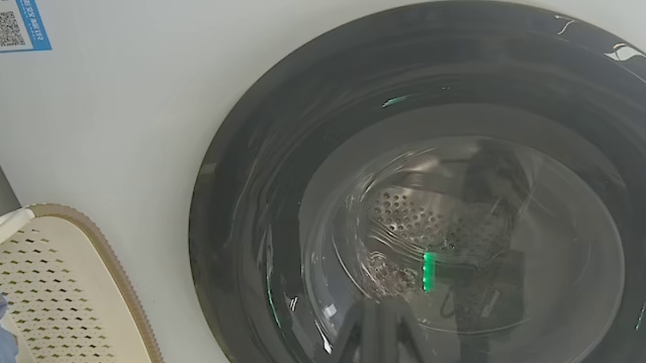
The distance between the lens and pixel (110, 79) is 17.0 in.
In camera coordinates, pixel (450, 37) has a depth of 12.9 in.
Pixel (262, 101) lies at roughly 14.9 in from the camera.
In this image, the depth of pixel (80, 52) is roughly 16.8 in.
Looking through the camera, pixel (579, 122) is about 13.4 in away.
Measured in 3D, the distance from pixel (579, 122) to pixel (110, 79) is 14.3 in.
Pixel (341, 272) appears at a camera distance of 20.1 in.
